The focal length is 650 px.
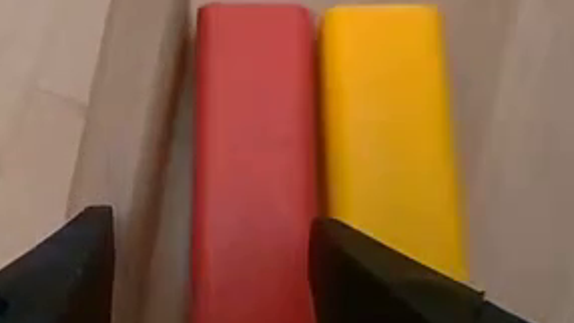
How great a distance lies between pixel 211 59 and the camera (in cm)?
12.2

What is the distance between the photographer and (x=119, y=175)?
0.11m

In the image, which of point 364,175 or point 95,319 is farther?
point 364,175

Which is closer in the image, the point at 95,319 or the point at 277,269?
the point at 95,319

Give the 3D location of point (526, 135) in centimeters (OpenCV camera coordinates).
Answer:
(4.8, -0.6, 14.4)

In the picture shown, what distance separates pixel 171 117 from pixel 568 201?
0.266 feet

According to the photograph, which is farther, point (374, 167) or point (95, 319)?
point (374, 167)

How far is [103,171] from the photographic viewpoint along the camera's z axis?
113mm

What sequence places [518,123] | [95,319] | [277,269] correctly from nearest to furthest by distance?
1. [95,319]
2. [277,269]
3. [518,123]

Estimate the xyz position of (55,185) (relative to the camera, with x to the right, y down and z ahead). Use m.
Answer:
(-0.048, 0.005, 0.130)

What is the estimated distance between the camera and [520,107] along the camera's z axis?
14.5cm

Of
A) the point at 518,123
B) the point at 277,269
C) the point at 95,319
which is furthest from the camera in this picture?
the point at 518,123

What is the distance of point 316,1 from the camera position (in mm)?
145

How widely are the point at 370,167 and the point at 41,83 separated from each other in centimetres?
7.1

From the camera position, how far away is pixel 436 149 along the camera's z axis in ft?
0.41

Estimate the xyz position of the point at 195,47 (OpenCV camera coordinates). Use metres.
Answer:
(-0.019, -0.024, 0.135)

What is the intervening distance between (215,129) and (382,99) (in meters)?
0.03

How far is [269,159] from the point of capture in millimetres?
118

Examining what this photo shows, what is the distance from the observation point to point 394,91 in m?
0.13

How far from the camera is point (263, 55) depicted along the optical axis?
123 millimetres

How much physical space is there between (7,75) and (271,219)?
2.64 inches

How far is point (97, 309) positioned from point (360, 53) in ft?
0.23

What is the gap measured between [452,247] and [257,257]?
0.03m
